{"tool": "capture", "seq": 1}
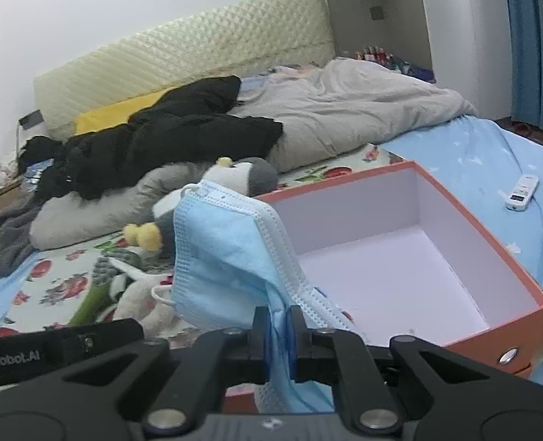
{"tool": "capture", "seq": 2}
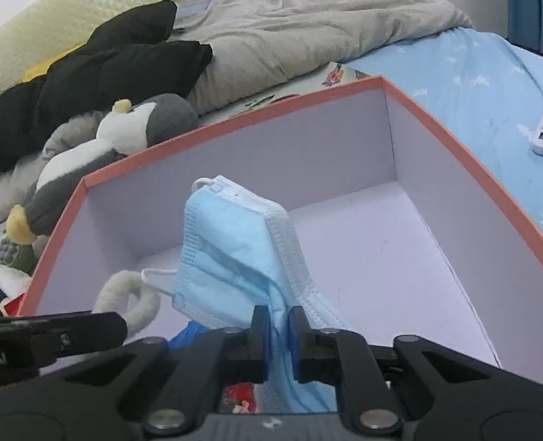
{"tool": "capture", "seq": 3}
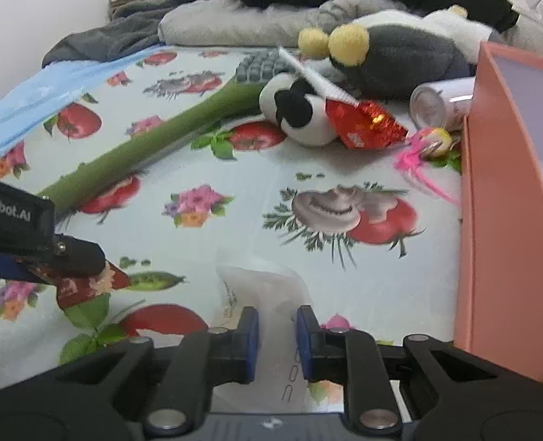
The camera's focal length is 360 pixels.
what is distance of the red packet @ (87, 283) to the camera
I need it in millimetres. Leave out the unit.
191

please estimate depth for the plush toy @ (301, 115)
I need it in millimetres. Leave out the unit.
327

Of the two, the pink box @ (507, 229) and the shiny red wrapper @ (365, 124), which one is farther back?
shiny red wrapper

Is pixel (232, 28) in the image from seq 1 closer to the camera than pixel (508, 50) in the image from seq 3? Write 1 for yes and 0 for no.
0

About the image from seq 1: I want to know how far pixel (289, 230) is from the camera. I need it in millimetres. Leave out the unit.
565

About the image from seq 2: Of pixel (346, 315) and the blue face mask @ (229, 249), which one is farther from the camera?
pixel (346, 315)

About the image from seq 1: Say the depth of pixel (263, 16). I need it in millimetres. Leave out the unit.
1865

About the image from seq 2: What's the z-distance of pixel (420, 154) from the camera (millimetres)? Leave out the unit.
265

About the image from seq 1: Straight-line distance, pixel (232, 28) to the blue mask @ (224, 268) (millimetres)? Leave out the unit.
2053

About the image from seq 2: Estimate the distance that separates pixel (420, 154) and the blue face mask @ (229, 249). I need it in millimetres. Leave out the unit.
184

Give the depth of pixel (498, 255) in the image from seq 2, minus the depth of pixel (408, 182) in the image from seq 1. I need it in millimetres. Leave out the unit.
-354

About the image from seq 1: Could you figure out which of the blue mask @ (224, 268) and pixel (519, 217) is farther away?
pixel (519, 217)

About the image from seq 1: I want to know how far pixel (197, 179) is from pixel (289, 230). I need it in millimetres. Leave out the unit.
360

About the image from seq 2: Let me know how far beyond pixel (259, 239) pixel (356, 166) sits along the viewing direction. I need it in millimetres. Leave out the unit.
189

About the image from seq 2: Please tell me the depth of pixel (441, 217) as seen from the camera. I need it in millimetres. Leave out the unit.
261

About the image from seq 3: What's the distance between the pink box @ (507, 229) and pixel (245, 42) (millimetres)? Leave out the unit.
620

